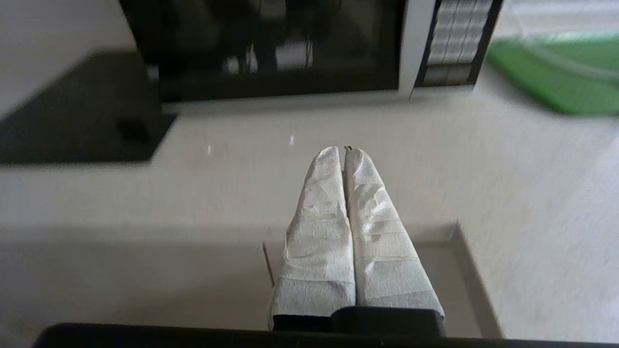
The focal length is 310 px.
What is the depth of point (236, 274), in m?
0.41
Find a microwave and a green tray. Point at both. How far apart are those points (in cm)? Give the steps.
Microwave: at (235, 52), depth ≈ 43.5 cm
Green tray: at (579, 93), depth ≈ 47.6 cm
Gap across the image ≈ 52.2 cm
Depth gap = 47.6 − 43.5 = 4.1 cm
Straight-line distance = √(gap across the image² + depth gap²) = √(52.2² + 4.1²) = 52.4 cm
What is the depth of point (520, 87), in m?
0.50
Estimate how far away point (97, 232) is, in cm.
36.1
